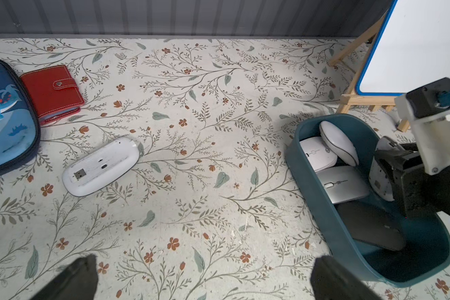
How much higher or lower than the tool line is the storage box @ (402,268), as seen by the wrist camera? Roughly is fine. Use a full sentence.
Relative to where the jaws point in the wrist view, the storage box is 21 cm down.

How close are the fingertips to the white mouse @ (334,136), distance-wise? Roughly is fine. Tell me briefly.
The white mouse @ (334,136) lies roughly 38 cm from the fingertips.

If the hand keeps moving straight where it points, how far until the fingertips are level with the storage box? Roughly is fine. Use a full sentence.
Counting only the direction the gripper points, the storage box is ahead of the jaw tips by 15 cm.

On which side, left or right, of the fingers is the storage box? Use a full sentence.
To bring the tool in line with the storage box, nudge it right.

